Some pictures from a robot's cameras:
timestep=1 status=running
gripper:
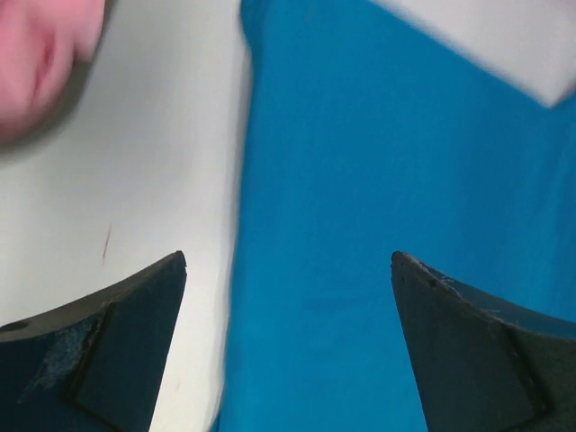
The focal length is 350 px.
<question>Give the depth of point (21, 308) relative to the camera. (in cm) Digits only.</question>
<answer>23.1</answer>
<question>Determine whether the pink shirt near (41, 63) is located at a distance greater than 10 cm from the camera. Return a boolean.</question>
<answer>true</answer>
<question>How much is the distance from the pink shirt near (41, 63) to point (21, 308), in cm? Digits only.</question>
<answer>15.8</answer>
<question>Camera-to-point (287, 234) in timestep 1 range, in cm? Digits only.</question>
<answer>30.1</answer>
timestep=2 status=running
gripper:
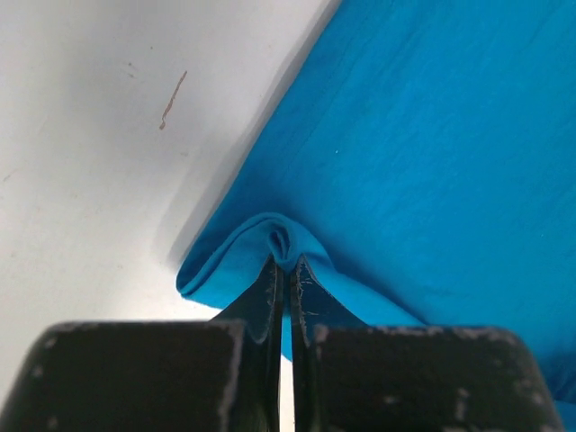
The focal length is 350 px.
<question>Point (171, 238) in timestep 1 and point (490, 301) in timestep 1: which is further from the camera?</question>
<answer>point (171, 238) in timestep 1</answer>
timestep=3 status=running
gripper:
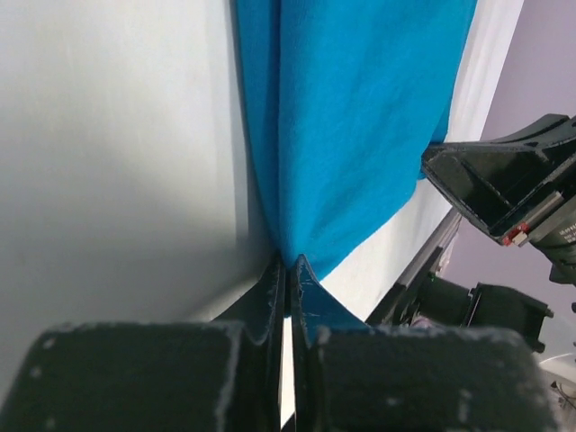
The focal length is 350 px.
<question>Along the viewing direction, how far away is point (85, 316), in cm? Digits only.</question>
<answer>8.4</answer>
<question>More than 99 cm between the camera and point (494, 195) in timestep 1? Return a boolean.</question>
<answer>false</answer>
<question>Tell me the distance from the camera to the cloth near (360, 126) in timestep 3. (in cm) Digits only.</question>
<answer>14.5</answer>
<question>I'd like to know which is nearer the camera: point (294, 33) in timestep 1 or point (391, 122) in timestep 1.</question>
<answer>point (294, 33) in timestep 1</answer>
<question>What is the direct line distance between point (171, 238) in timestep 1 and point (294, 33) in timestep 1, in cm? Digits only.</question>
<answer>19.4</answer>
